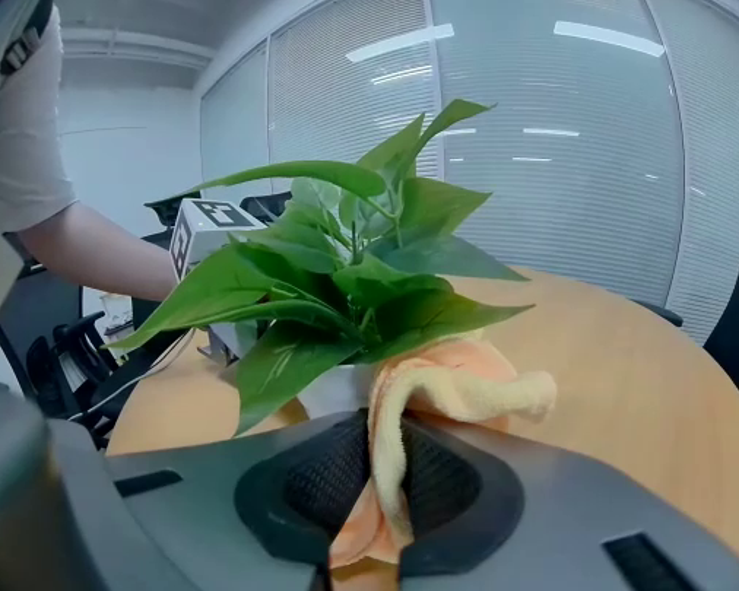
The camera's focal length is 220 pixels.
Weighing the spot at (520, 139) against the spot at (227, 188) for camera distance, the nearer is the spot at (520, 139).
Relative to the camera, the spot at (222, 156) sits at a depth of 57.5 inches.
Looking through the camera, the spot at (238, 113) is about 49.3 inches away.
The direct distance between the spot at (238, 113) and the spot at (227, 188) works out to 23.4 inches.
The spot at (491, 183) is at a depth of 29.5 inches.
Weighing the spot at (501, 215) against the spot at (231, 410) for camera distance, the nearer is the spot at (231, 410).
